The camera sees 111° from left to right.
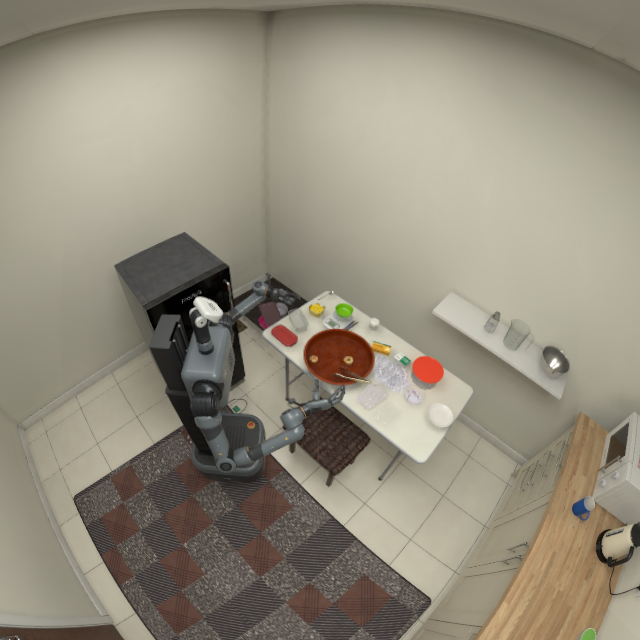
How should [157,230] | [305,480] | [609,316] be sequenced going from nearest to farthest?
[609,316], [305,480], [157,230]

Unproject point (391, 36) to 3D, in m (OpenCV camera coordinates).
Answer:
(0.390, -1.548, 1.309)

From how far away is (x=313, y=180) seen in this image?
2.308 metres

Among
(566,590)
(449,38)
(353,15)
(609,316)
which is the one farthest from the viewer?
(353,15)

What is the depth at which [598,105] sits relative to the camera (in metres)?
0.842

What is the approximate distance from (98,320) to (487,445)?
125.86 inches

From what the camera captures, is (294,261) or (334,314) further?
(294,261)

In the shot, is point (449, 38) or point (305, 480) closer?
point (449, 38)

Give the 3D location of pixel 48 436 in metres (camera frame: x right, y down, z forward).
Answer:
(-2.220, 0.953, 1.944)

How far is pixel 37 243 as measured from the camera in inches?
58.88

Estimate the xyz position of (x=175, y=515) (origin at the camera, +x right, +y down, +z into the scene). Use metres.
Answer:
(-0.941, 1.273, 1.751)

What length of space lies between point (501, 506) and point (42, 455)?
355.1cm

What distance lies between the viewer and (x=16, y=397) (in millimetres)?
1770

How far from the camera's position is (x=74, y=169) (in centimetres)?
145.9

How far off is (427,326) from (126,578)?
2.672 m

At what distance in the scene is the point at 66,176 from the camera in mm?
1441

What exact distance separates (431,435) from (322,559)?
103.8cm

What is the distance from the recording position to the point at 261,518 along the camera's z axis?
182.1 cm

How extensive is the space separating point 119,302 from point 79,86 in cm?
159.8

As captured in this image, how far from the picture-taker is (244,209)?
2716mm

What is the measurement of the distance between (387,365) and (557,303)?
1.038m

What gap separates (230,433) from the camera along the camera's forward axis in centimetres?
197.9

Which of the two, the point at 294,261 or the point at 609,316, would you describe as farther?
the point at 294,261
